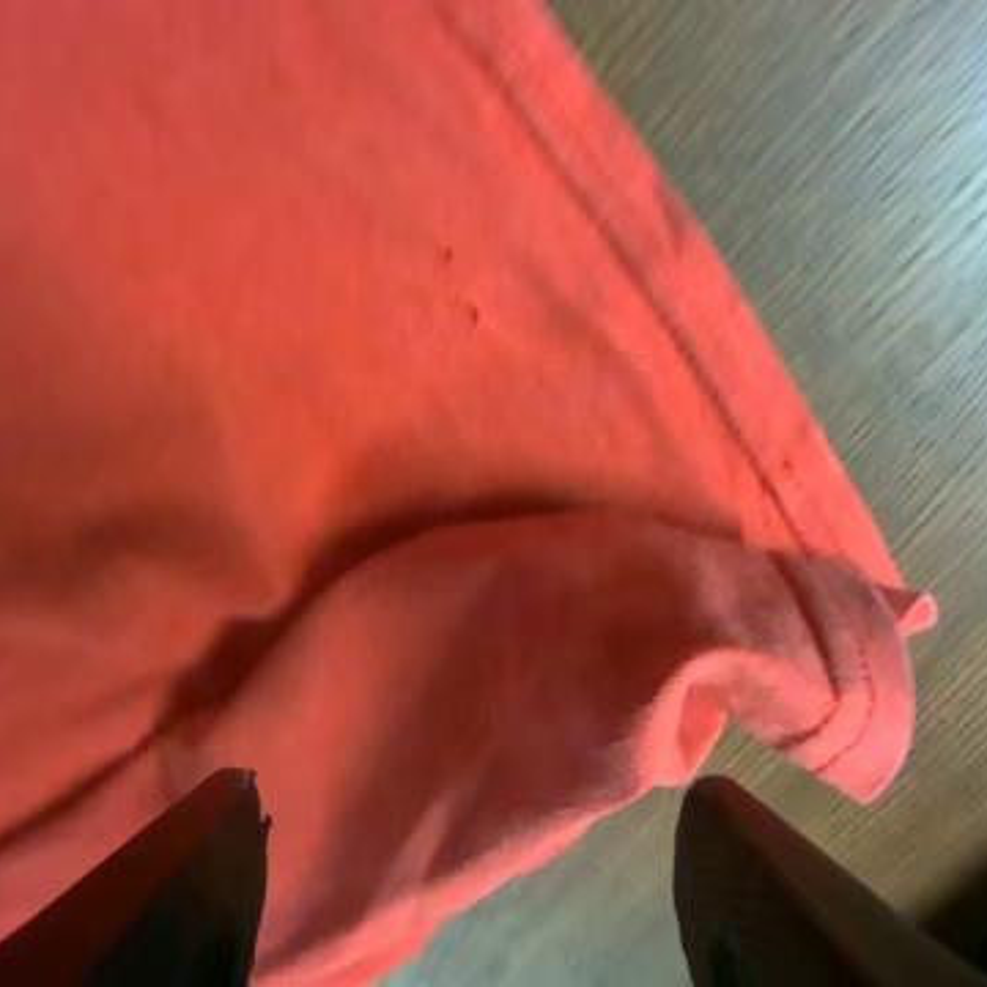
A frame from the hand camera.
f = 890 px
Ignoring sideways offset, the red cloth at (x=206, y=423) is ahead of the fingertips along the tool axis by 10.4 centimetres.
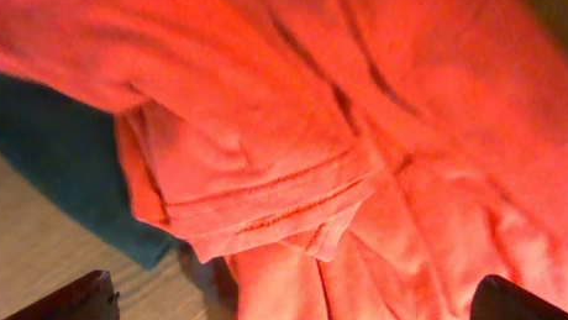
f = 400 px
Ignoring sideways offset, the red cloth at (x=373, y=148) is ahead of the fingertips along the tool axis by 12.0 centimetres.
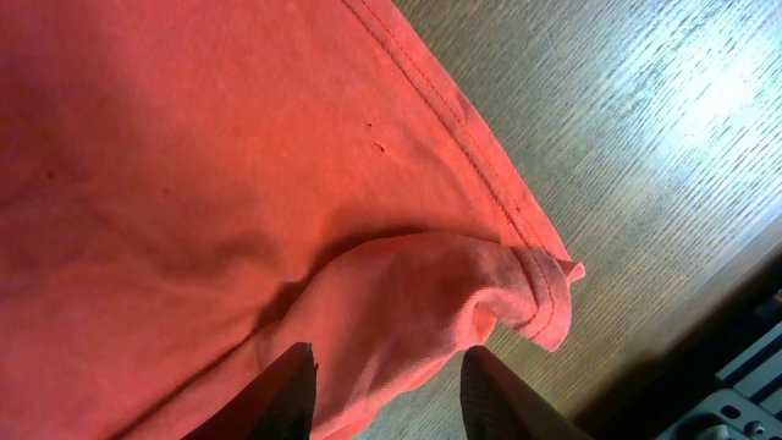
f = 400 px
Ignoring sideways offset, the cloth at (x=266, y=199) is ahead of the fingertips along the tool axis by 11.0 centimetres.
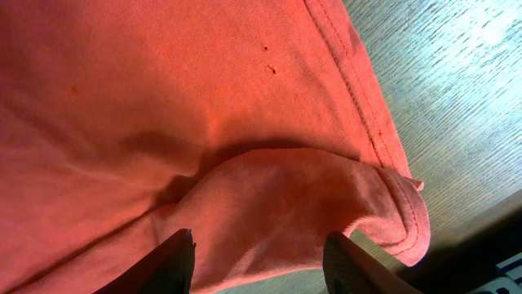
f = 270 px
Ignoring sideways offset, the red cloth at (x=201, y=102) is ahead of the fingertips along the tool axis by 7.2 centimetres.
